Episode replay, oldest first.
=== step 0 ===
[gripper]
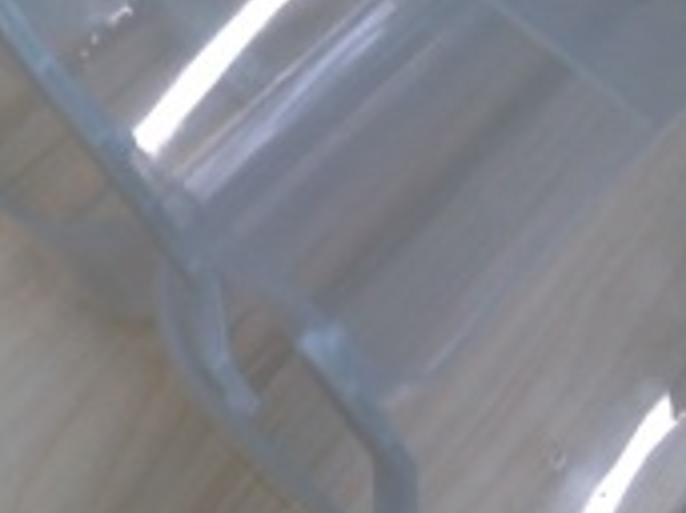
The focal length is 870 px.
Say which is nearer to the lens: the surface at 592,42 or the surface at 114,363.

the surface at 114,363

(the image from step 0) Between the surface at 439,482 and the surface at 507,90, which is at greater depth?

the surface at 507,90

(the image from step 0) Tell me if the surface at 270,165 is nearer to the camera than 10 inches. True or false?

false

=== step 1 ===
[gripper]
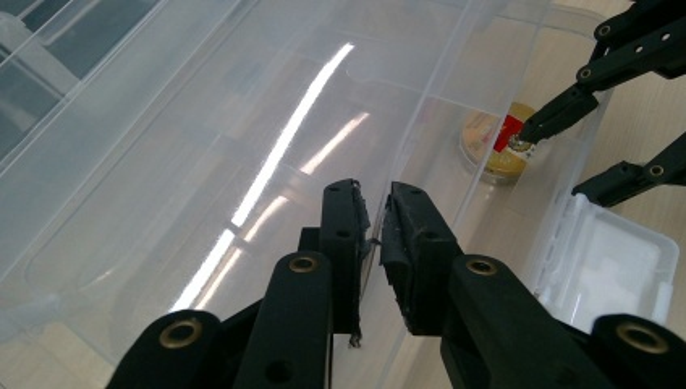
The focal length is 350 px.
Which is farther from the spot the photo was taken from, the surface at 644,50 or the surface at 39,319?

the surface at 39,319

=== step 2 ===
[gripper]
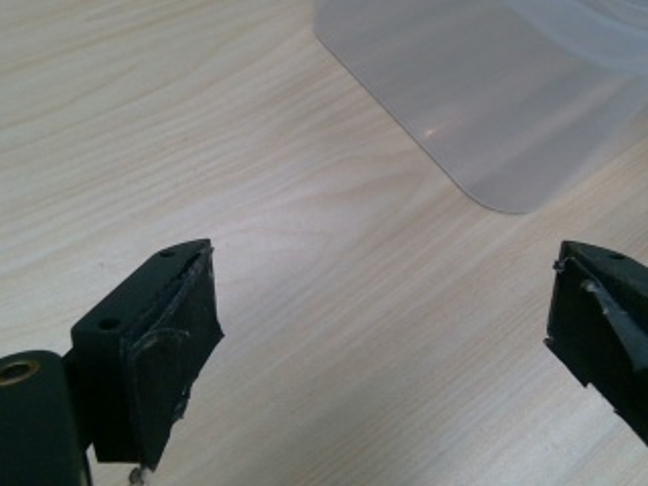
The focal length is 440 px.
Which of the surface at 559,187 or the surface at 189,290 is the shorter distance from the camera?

the surface at 189,290

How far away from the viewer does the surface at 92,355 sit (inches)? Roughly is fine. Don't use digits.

three inches

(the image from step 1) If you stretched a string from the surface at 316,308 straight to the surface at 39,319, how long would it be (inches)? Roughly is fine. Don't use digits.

thirteen inches

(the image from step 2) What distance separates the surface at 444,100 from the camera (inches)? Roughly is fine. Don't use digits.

nine inches

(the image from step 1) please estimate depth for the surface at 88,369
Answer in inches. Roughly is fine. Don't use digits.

eleven inches

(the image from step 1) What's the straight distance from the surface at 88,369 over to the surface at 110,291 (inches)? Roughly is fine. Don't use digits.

two inches

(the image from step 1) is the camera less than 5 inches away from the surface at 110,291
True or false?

false

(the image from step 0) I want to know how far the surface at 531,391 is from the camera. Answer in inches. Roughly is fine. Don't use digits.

twelve inches

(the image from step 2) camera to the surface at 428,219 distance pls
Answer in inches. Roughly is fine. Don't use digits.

eight inches

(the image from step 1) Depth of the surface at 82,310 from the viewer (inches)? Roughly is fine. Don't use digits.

eleven inches

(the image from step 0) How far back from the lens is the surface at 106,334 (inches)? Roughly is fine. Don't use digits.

twelve inches

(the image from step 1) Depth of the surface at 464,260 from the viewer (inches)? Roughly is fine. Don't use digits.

three inches

